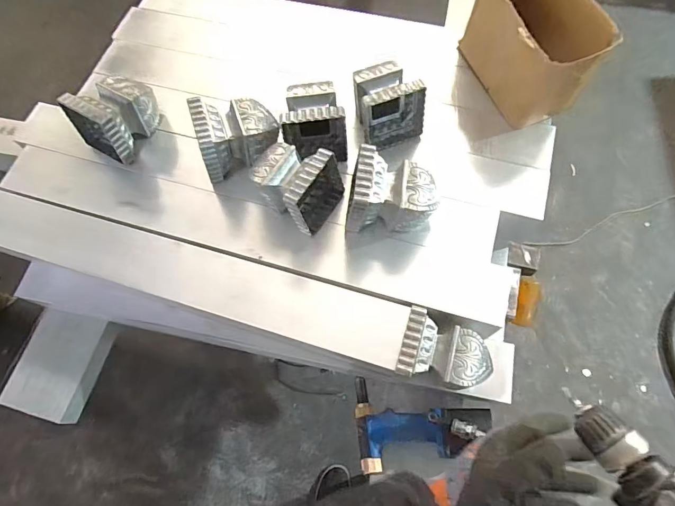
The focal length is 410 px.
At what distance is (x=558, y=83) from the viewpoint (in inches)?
25.15

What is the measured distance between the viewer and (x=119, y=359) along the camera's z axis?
1.371 m

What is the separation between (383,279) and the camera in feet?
2.449

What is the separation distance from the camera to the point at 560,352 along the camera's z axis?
136.2 cm

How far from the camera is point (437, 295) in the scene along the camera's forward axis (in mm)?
731

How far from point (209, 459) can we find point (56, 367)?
630 mm

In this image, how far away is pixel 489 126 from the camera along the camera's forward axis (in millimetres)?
799

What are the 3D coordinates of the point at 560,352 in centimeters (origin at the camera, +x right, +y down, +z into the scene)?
(74.8, 33.5, 136.2)

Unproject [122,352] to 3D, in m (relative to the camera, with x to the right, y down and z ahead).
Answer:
(-0.729, 0.337, 1.378)

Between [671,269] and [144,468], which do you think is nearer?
[144,468]

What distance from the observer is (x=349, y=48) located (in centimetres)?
91.4

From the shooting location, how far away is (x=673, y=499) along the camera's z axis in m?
0.292

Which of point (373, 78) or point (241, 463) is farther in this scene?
point (241, 463)

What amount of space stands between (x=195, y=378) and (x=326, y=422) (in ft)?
1.516

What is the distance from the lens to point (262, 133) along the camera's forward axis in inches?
27.11

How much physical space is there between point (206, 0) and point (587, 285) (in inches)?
55.64

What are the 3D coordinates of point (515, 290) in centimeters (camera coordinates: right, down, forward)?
(38.0, 8.0, 86.8)

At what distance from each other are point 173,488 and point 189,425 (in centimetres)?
17.8

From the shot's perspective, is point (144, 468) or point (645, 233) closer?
point (144, 468)

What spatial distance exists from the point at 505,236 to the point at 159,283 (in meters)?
1.312

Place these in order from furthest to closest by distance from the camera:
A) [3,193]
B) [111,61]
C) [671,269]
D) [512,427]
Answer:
1. [671,269]
2. [111,61]
3. [3,193]
4. [512,427]

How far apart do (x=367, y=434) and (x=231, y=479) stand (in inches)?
29.86

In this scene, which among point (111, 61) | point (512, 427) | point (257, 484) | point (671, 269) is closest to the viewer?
point (512, 427)
